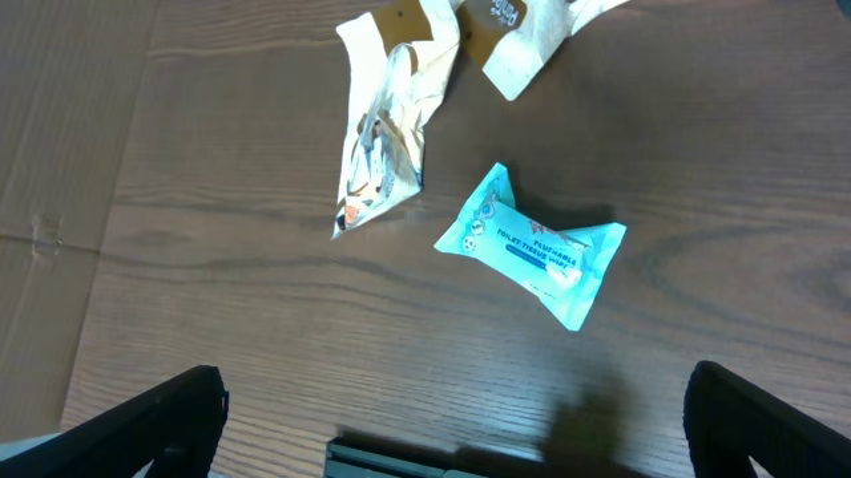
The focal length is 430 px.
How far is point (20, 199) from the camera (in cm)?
43.9
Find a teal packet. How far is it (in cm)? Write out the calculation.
Pixel: (553, 260)
Edges: (468, 199), (601, 280)
Apparent size = √((601 - 468)² + (280 - 199)²) = 156 px
Physical size ≈ 11.6 cm
Distance from the camera = focal length · physical size / apparent size = 430 · 11.6 / 156 = 32.0 cm
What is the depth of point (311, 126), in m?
0.448
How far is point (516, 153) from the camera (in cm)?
37.6
